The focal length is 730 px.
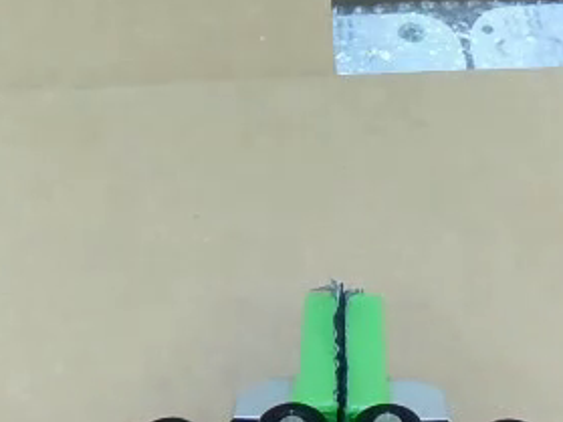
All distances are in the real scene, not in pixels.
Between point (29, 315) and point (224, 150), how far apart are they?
6.7cm

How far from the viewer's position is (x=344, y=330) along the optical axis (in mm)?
126

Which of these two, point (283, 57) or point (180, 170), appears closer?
point (180, 170)

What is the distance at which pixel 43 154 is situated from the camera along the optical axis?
0.646ft

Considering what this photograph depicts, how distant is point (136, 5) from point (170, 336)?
0.117 metres

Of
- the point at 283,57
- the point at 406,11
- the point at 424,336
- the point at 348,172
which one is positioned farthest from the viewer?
the point at 406,11

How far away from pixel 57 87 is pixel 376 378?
14.1 centimetres

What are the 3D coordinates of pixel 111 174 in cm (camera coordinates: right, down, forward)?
(-4.5, -0.9, 19.2)

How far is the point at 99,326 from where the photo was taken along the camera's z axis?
170 millimetres

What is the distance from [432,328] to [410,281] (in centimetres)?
1.3

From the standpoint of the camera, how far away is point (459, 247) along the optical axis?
174mm

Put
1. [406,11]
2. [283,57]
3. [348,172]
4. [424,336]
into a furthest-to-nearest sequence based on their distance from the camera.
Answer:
[406,11] > [283,57] > [348,172] > [424,336]

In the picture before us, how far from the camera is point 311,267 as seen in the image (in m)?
0.174

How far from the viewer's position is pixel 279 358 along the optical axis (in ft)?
0.533

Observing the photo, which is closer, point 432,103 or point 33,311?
point 33,311

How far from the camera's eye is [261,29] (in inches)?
8.69

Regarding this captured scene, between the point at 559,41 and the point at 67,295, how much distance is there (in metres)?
0.190

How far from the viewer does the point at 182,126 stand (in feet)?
0.651

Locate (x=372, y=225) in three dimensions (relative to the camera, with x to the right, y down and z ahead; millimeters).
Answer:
(22, 4, 179)

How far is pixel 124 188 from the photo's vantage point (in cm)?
18.9

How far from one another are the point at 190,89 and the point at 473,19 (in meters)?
0.116

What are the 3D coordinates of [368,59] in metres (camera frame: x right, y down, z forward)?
(0.031, -0.053, 0.253)
